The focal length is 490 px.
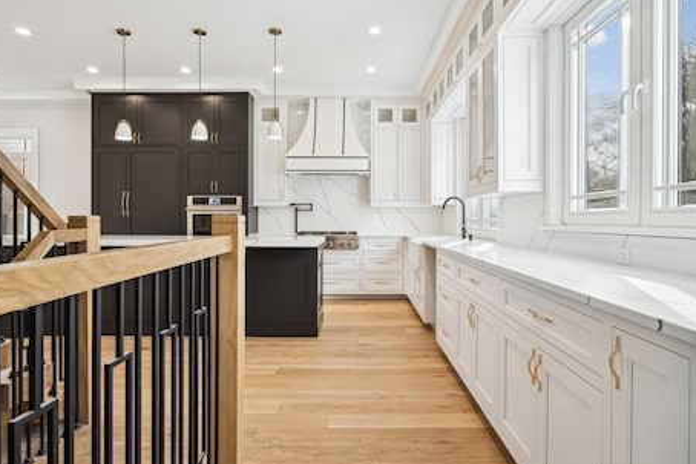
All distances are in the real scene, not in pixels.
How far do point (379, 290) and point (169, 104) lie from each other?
11.8 ft

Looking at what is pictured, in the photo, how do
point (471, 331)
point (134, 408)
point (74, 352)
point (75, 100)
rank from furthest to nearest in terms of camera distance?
point (75, 100), point (471, 331), point (134, 408), point (74, 352)

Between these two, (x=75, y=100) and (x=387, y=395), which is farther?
(x=75, y=100)

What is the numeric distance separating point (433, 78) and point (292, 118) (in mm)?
2165

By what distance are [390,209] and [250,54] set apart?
2.84 m

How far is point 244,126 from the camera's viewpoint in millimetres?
6167

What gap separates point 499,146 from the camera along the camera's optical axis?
3035mm

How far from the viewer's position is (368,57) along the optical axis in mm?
5198

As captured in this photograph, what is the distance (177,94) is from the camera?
243 inches

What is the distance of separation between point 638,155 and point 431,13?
2505mm

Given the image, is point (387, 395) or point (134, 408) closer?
point (134, 408)

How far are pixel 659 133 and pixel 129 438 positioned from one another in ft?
7.34

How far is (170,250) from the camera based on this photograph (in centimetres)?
122

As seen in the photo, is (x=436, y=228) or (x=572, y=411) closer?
(x=572, y=411)

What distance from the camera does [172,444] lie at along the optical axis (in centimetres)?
140

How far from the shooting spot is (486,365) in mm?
2451

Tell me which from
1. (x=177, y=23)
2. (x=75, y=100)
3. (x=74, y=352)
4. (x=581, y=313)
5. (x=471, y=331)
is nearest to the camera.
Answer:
(x=74, y=352)

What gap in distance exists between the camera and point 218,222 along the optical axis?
1750 millimetres

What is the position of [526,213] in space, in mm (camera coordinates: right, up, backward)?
(1245, 130, -3352)

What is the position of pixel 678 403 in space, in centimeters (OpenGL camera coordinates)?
(68, -35, -99)

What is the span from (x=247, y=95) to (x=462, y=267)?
4.23 meters

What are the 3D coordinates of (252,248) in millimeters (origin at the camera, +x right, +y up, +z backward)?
(-859, -149, -4398)

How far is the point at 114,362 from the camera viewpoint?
100cm
